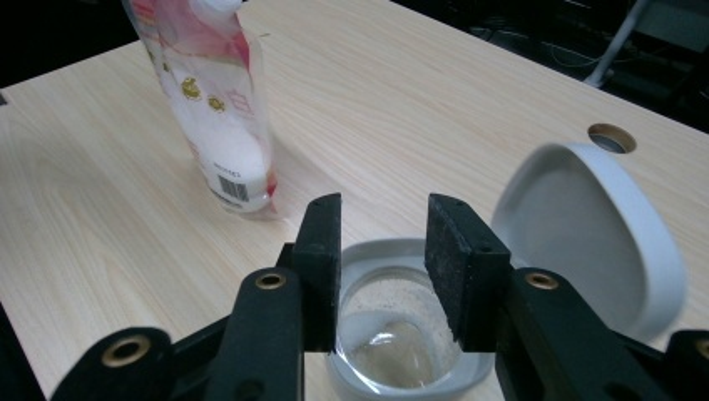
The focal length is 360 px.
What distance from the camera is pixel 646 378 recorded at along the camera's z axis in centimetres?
4.6

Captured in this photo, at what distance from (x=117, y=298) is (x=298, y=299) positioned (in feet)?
0.895

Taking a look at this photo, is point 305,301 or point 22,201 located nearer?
point 305,301

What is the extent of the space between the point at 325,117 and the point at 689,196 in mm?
369

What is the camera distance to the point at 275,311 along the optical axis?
60 mm

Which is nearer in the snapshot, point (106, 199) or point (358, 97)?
point (106, 199)

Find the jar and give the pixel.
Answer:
(397, 335)

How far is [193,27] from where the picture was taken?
0.195 m

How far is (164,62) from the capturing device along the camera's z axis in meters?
0.219

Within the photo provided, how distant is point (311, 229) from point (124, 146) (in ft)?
1.220

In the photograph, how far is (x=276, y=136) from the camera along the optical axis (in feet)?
1.263

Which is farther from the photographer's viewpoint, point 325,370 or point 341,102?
point 341,102

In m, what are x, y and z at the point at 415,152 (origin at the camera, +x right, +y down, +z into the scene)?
(0.063, -0.048, 0.374)

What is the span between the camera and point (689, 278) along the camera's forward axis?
0.291 m

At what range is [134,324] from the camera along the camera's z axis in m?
0.259

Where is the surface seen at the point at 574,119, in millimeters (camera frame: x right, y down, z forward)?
(252, -92, 414)

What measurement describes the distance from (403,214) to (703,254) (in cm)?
25.3

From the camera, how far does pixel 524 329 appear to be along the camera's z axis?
2.39 inches
